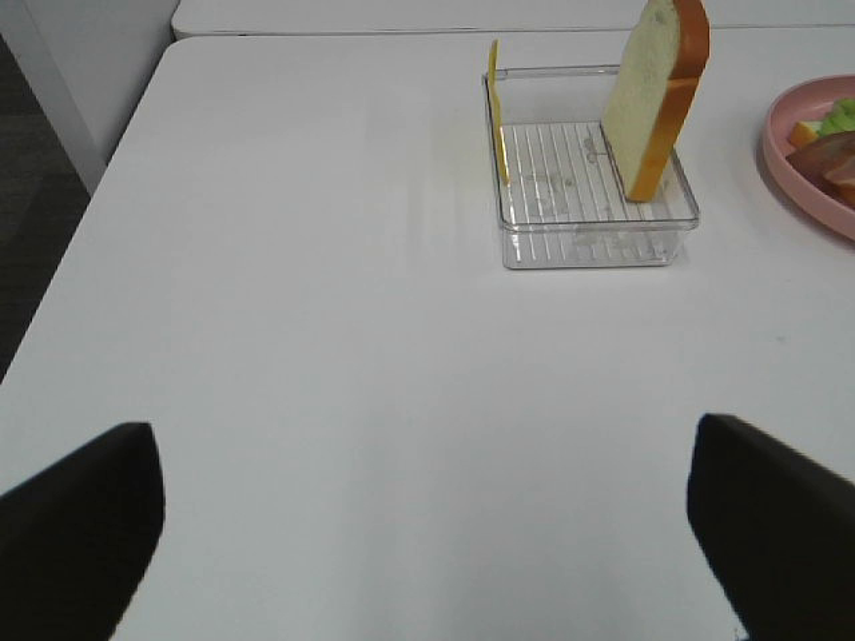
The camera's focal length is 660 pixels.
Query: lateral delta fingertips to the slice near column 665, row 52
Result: right by 168 millimeters
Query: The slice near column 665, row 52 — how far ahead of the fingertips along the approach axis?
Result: 372 millimeters
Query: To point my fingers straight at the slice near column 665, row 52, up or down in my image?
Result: up
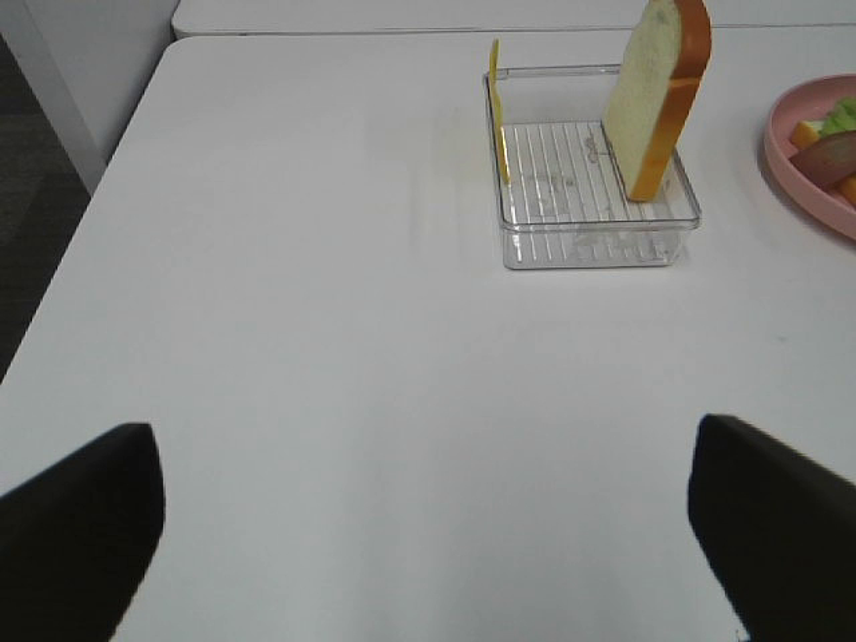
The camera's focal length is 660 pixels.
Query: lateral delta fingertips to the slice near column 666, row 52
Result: right by 168 millimeters
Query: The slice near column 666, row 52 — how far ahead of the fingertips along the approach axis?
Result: 373 millimeters
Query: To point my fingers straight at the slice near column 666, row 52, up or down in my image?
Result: up
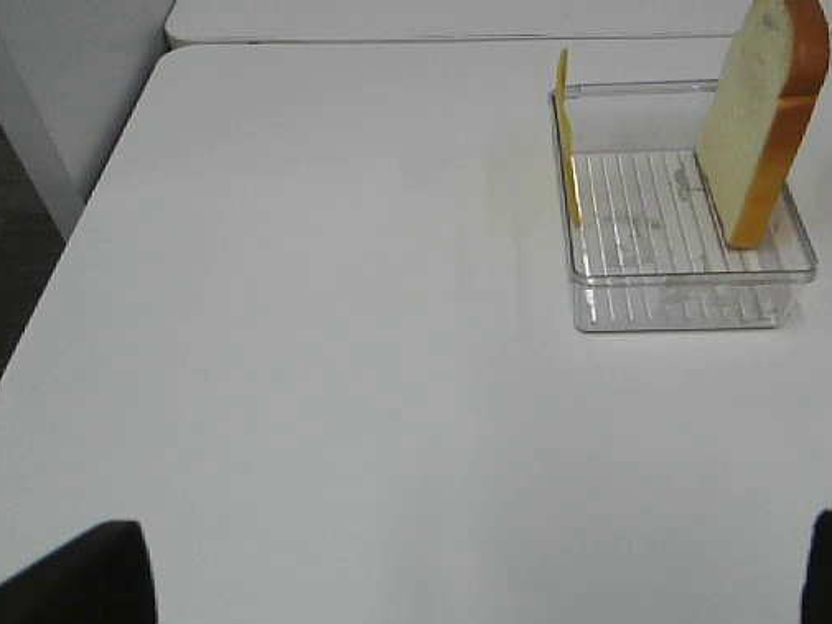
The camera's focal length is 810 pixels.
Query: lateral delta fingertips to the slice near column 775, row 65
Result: right by 168 millimeters
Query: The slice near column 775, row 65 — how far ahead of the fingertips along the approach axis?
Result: 373 millimeters
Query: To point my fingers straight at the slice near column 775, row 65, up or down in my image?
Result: up
